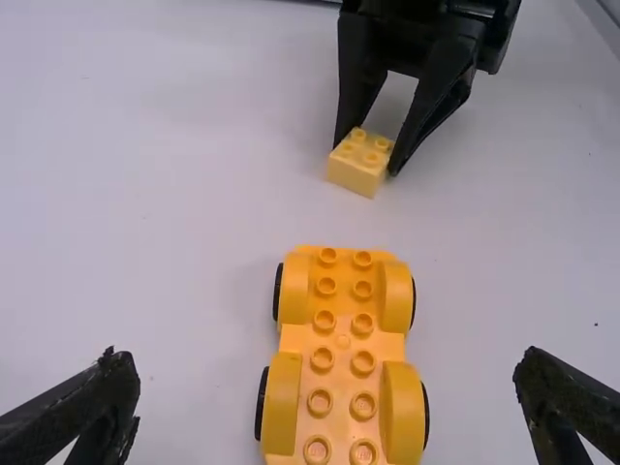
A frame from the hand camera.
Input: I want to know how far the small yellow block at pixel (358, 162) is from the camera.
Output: 0.222 metres
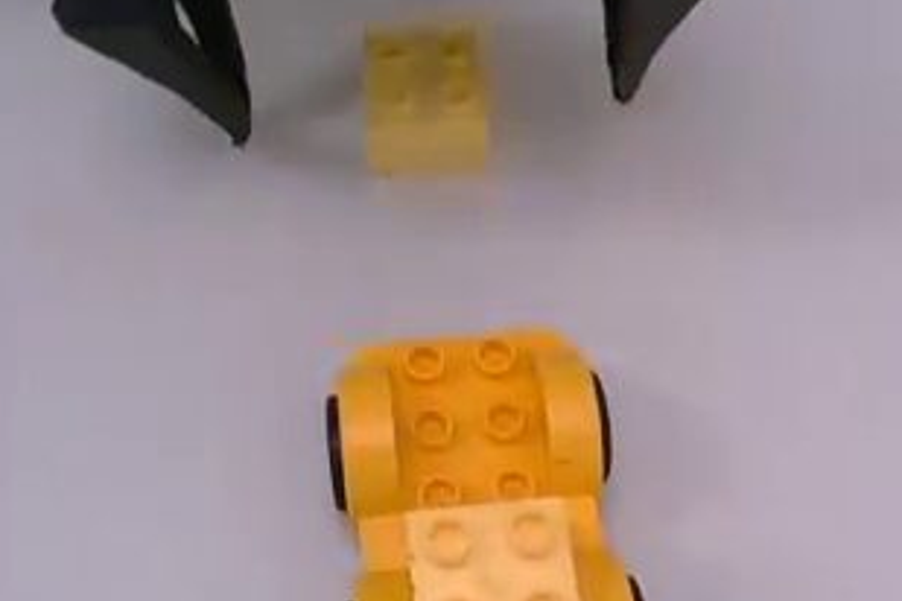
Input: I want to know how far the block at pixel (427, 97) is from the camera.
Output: 0.295 metres
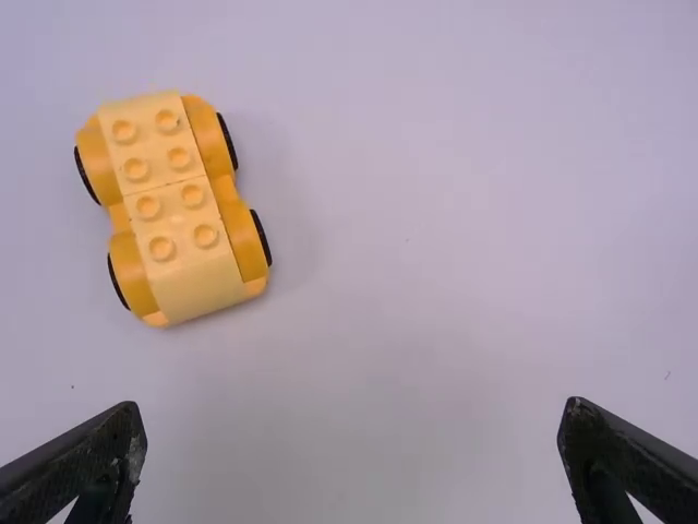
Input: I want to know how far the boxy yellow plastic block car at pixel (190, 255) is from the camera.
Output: 0.158 metres
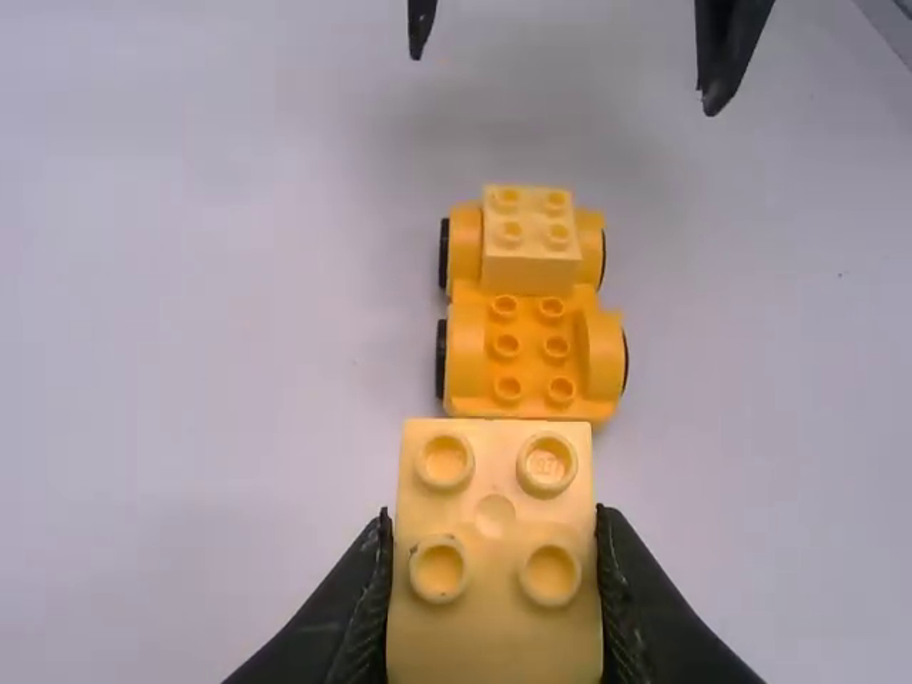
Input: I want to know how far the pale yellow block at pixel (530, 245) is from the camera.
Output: 0.182 metres
